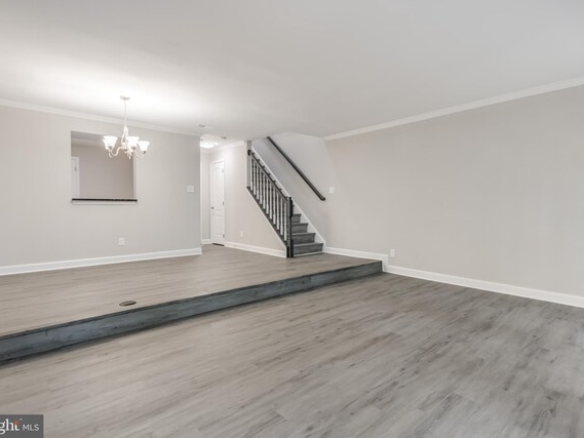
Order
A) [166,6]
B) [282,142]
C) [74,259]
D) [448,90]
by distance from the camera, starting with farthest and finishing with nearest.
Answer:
[282,142]
[74,259]
[448,90]
[166,6]

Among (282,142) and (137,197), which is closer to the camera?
(137,197)

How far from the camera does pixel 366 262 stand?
5439 mm

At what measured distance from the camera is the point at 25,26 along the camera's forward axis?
252cm

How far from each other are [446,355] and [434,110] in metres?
3.61

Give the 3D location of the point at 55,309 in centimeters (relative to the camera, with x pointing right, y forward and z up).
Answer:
(-224, 302, -86)

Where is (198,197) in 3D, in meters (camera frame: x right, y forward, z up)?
(-1.91, 6.43, 0.44)

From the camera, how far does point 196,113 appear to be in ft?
16.0

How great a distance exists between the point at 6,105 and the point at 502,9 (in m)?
5.98

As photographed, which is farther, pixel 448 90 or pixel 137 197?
pixel 137 197

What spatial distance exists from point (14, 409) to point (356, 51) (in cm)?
360

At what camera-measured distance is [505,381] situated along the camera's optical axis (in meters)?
2.10

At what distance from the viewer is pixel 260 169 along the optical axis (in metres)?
7.19

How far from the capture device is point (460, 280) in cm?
454

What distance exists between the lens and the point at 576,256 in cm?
355

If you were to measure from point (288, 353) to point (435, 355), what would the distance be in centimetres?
118

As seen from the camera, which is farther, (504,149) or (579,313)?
(504,149)

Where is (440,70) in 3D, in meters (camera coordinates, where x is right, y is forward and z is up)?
(1.57, 3.23, 1.57)

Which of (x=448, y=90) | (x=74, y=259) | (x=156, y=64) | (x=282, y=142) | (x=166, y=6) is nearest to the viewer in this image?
(x=166, y=6)

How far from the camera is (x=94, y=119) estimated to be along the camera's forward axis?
5.20 m

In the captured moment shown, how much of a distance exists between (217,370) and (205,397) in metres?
0.32

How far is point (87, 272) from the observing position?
15.5ft

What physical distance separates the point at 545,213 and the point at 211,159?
7163 mm
